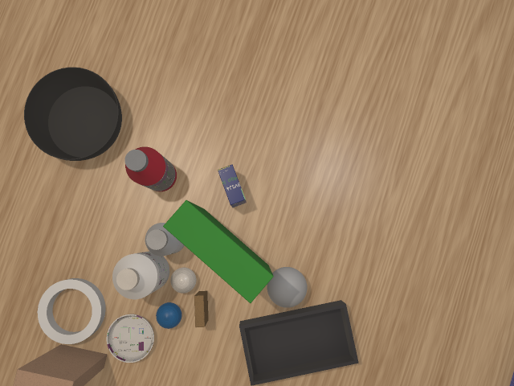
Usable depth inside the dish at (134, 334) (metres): 0.013
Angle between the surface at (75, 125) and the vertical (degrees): 90
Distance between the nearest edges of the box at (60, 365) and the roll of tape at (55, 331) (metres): 0.008
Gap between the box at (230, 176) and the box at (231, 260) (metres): 0.034
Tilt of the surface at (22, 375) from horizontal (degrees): 1
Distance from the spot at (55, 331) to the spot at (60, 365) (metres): 0.095
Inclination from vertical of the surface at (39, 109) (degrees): 14
